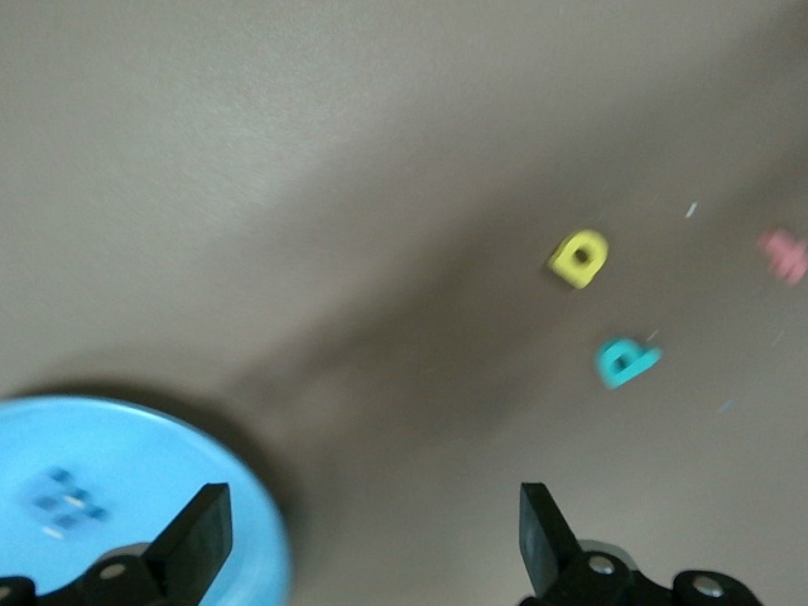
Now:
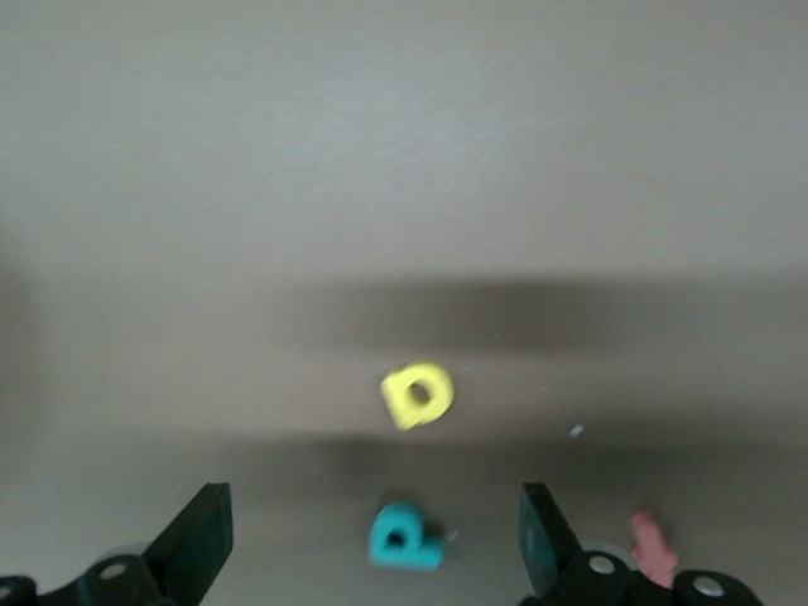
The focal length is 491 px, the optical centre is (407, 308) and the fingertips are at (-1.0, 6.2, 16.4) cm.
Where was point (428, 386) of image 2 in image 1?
[584, 247]
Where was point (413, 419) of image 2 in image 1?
[589, 275]
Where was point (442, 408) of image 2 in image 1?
[604, 254]
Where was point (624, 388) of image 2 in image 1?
[708, 156]
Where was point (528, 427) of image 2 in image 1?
[662, 227]
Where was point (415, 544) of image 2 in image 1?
[637, 357]
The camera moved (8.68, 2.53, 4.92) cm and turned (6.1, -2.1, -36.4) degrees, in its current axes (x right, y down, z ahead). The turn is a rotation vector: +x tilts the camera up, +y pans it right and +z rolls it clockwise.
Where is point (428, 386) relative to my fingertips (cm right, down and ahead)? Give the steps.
Same point in image 1: (584, 247)
Lens distortion: small
Corrected for the turn = (584, 247) rotated by (-6.1, 2.1, 36.4) degrees = (590, 420)
Shift in x = 590 − 428 = 162 px
Pixels from centre = 590 − 407 = 183 px
Depth = (focal length × move right − pixels from centre × move ahead) ÷ shift = (491 × 8.68 − 183 × 4.92) ÷ 162 = (4261.88 − 900.36) ÷ 162 = 3361.52 ÷ 162 = 20.8 cm
Right of the camera = (x − centre x) × depth ÷ focal length = (428 − 407) × 20.8 ÷ 491 = 0.9 cm
Down from the camera = (y − centre y) × depth ÷ focal length = (386 − 308) × 20.8 ÷ 491 = 3.3 cm
From the fingertips = (right, down, depth) − fingertips = (0.9, 3.3, 20.8) − (-1.0, 6.2, 16.4) = (1.9, -2.9, 4.4) cm
Would the fingertips close on that exact spot? no
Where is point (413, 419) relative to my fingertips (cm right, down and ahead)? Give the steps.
Same point in image 1: (589, 275)
Lens distortion: small
Corrected for the turn = (589, 275) rotated by (-6.1, 2.1, 36.4) degrees = (578, 447)
Shift in x = 578 − 413 = 165 px
Pixels from centre = 578 − 407 = 171 px
Depth = (focal length × move right − pixels from centre × move ahead) ÷ shift = (491 × 8.68 − 171 × 4.92) ÷ 165 = (4261.88 − 841.32) ÷ 165 = 3420.56 ÷ 165 = 20.7 cm
Right of the camera = (x − centre x) × depth ÷ focal length = (413 − 407) × 20.7 ÷ 491 = 0.3 cm
Down from the camera = (y − centre y) × depth ÷ focal length = (419 − 308) × 20.7 ÷ 491 = 4.7 cm
From the fingertips = (right, down, depth) − fingertips = (0.3, 4.7, 20.7) − (-1.0, 6.2, 16.4) = (1.3, -1.5, 4.3) cm
Would the fingertips close on that exact spot? no
